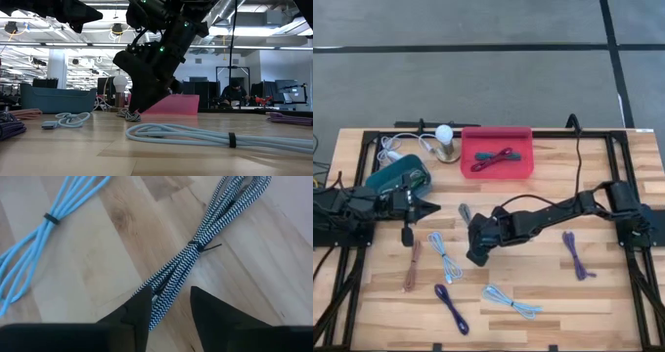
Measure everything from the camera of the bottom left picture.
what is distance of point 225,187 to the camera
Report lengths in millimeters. 129
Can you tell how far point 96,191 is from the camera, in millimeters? 147
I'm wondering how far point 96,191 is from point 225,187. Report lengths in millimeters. 113
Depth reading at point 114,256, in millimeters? 133
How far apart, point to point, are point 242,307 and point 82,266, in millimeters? 131
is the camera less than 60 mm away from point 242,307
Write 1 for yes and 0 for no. 0
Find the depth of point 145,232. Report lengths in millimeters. 135
